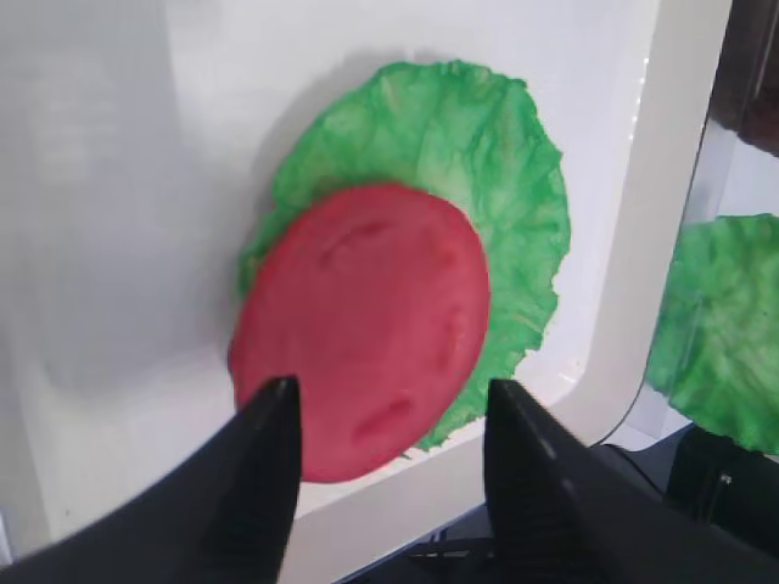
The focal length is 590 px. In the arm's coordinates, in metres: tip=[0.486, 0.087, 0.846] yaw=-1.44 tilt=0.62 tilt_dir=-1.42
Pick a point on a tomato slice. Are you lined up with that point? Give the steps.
Tomato slice: pixel (365, 327)
Where the gripper would land if lowered vertically: (328, 350)
Offset right in the picture: about 0.010 m
Offset up in the picture: about 0.004 m
Picture right, in the arm's axes = (cos(yaw), sin(yaw)) = (cos(-1.44), sin(-1.44)) = (0.130, -0.991)
Picture up, in the arm's axes = (-sin(yaw), cos(yaw)) = (0.991, 0.130)
Move = offset right * picture right + offset up * picture up = 0.010 * (0.130, -0.991) + 0.004 * (0.991, 0.130) = (0.005, -0.009) m
Goal = tip + move = (0.486, 0.087) + (0.005, -0.009) = (0.491, 0.078) m
Distance to move = sqrt(0.005^2 + (-0.009)^2) = 0.010 m
Lined up (within 0.02 m)? 0.010 < 0.02, so yes
